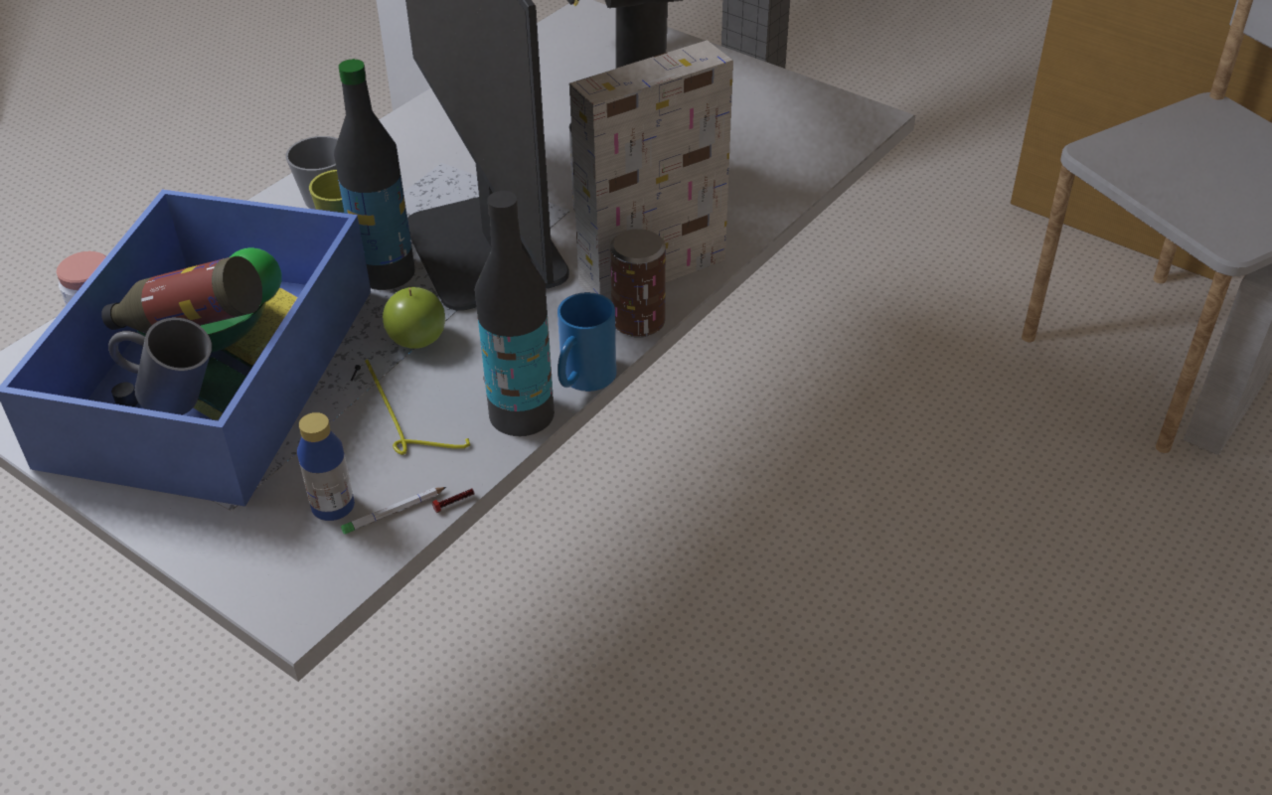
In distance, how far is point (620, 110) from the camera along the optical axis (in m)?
1.586

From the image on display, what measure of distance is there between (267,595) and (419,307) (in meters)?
0.405

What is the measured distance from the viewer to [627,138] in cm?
161.7

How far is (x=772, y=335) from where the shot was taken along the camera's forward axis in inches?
116.08

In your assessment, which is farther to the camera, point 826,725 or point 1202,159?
point 1202,159

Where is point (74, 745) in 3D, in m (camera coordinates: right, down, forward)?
(-0.898, 0.557, 2.231)

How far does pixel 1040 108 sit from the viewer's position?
10.134 ft

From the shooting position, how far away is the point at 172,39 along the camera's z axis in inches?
153.57

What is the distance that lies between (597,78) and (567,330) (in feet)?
0.959

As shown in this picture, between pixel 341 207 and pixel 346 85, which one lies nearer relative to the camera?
pixel 346 85

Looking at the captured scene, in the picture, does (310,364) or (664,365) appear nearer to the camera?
(310,364)

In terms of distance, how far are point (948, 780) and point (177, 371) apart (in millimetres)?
1340

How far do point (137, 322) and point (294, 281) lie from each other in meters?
0.266

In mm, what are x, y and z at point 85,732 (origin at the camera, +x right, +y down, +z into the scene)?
(-886, 540, 2249)

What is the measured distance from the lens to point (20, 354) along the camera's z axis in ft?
5.604

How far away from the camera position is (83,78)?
3.751 metres

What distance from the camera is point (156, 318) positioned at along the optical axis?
155.6 centimetres
